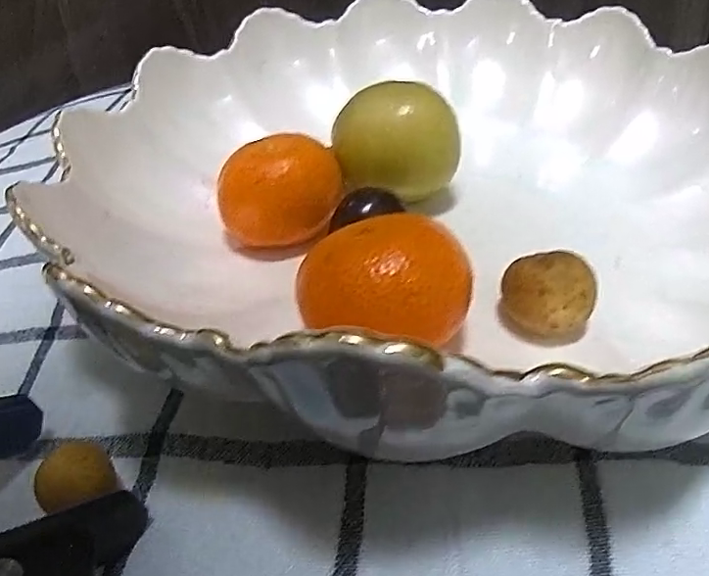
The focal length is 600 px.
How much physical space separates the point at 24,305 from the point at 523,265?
192 millimetres

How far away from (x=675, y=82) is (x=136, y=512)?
10.88 inches

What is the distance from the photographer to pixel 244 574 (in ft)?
0.42

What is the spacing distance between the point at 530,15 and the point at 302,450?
253mm

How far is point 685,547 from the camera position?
121 millimetres

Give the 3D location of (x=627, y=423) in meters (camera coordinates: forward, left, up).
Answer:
(0.099, -0.049, -0.023)

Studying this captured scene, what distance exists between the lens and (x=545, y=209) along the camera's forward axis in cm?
23.2

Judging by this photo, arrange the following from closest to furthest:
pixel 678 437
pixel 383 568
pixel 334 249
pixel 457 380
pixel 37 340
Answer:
pixel 457 380 → pixel 678 437 → pixel 383 568 → pixel 334 249 → pixel 37 340

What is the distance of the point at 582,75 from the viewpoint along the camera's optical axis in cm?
27.5

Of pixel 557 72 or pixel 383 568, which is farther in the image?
pixel 557 72

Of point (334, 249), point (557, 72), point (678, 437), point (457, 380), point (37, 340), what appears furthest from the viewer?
point (557, 72)

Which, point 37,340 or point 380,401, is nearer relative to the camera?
point 380,401

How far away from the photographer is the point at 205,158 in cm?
25.5

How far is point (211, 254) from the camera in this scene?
0.22 metres

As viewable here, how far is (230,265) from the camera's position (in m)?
0.21

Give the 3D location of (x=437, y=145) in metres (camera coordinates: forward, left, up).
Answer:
(0.210, -0.028, 0.051)

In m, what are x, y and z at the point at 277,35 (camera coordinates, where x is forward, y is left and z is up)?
(0.285, 0.040, 0.129)

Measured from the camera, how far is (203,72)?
0.26 m

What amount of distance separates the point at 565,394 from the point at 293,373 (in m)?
0.04

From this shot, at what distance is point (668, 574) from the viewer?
0.12 metres

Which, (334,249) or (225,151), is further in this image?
(225,151)

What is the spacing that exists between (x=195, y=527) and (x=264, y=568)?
23mm

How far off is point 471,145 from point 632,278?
0.11 metres
